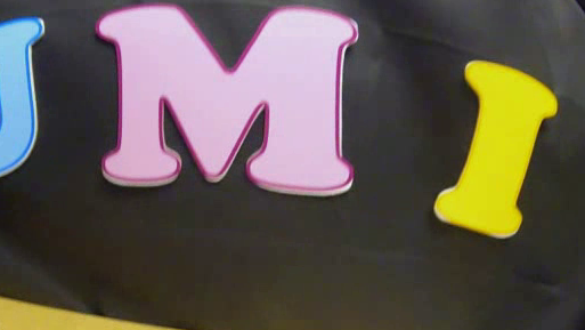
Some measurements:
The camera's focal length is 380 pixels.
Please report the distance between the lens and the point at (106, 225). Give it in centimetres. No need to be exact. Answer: 53
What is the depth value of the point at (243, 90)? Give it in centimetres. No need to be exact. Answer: 51
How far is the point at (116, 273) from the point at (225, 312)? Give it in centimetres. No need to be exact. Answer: 21
